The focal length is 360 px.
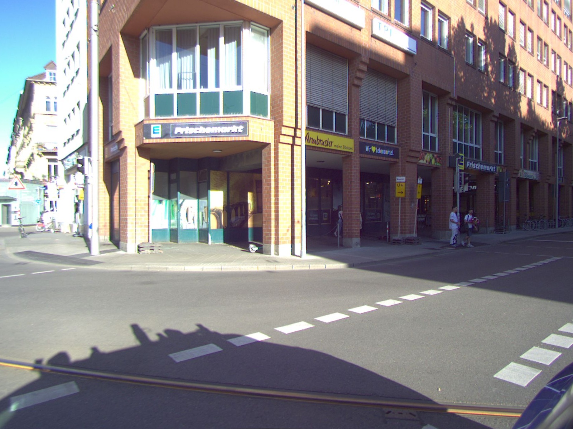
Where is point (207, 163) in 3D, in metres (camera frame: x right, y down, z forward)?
(-3.22, -2.01, 14.40)

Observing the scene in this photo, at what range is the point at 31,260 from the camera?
11007 millimetres

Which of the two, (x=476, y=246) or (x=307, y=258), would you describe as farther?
(x=476, y=246)

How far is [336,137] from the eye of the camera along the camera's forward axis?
13.6 metres

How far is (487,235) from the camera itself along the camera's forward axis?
65.3ft

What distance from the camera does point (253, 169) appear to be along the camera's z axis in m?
16.0

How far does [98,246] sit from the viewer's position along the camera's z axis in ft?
45.5

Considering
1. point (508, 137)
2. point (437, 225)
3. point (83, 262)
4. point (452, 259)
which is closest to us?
point (83, 262)

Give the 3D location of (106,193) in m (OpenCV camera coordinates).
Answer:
(-8.22, -0.91, 15.83)

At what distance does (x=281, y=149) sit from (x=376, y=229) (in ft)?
39.6

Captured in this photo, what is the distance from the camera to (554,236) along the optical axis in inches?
801

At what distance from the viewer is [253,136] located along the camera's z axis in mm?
11265

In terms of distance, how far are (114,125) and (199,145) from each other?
3208 mm

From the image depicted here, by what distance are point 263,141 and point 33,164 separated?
39.4 m

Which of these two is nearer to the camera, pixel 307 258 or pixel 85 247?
pixel 307 258

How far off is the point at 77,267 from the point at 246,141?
6.19 meters

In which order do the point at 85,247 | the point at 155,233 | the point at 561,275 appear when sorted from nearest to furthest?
the point at 561,275
the point at 85,247
the point at 155,233

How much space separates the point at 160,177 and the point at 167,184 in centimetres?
344

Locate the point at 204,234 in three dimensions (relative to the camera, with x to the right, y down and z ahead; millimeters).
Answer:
(-3498, 812, 14975)

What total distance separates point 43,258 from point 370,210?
1664 cm

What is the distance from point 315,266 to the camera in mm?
10307

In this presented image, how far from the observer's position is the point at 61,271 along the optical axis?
895 cm

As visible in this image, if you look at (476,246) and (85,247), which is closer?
(85,247)
